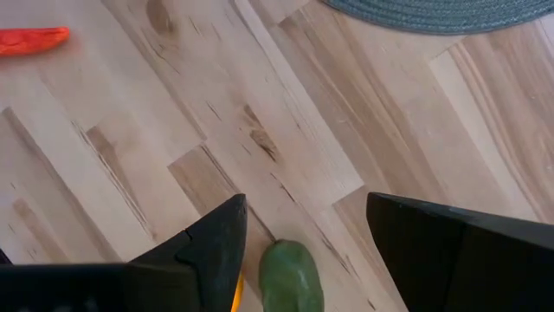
Operator: If this photo were rotated 180 degrees, which side would the red chili near (22, 42) be on, right or left?
Robot: right
Operator: From the camera, which is not to the left of the other, the red chili near (22, 42) or the green fruit near (289, 276)?
Robot: the green fruit
Operator: With a gradient filter shading the lower part of the frame, which of the red chili near (22, 42) or the green fruit near (289, 276) receives heavier shading?
Robot: the green fruit
